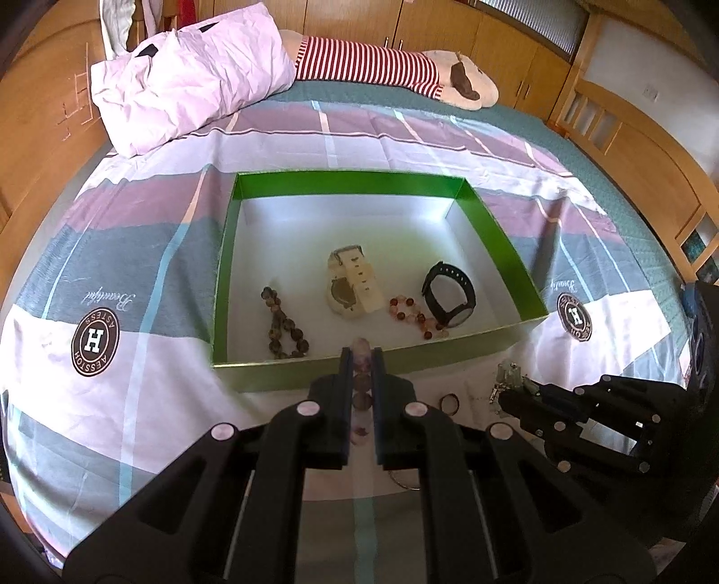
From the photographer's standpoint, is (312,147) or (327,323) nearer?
(327,323)

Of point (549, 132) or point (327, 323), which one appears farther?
point (549, 132)

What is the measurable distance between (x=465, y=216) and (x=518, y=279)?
0.118 meters

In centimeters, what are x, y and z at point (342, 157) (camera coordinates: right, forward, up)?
(-2.8, 43.9, 22.1)

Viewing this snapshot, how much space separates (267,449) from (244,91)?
700mm

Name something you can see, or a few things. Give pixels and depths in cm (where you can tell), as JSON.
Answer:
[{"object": "red bead bracelet", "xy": [415, 314]}, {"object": "pink pillow", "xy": [179, 76]}, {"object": "black watch", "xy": [449, 294], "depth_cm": 29.8}, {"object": "small ring", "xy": [449, 403]}, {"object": "dark bead bracelet", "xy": [282, 325]}, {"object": "cream watch", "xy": [351, 285], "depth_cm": 22.2}]

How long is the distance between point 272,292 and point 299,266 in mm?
49

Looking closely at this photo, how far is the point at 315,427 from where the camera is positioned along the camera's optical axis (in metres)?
0.073

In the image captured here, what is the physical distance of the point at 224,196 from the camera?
33.8 cm

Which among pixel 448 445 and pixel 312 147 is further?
pixel 312 147

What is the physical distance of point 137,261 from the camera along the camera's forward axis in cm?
25.5

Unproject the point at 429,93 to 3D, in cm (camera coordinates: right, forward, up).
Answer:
(25.3, 79.6, 69.3)

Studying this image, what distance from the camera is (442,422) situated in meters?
0.071

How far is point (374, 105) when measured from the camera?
0.656m

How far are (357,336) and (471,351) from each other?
0.346 feet

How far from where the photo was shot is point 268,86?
550 millimetres

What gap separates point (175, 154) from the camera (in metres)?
0.392

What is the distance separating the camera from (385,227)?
34.3 cm
